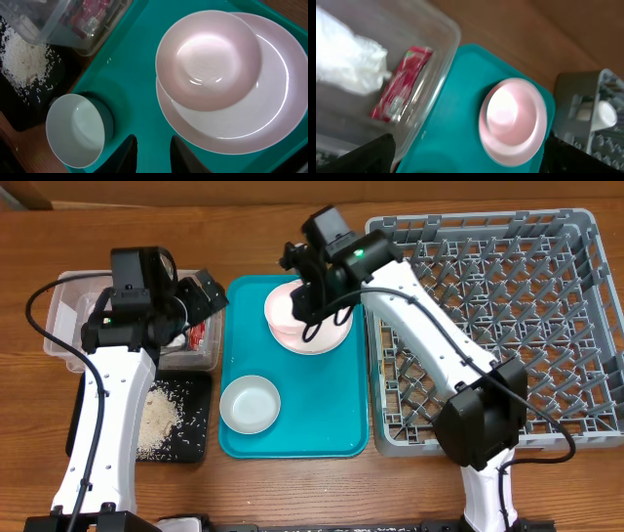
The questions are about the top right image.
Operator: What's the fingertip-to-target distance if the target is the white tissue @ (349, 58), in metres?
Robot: 0.212 metres
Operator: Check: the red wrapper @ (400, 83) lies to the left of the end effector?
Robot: yes
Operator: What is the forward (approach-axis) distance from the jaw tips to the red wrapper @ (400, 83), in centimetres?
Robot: 15.4 centimetres
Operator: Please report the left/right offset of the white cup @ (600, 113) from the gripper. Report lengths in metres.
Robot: right 0.278 metres
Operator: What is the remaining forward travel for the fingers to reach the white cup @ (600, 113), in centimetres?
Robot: 20.3 centimetres
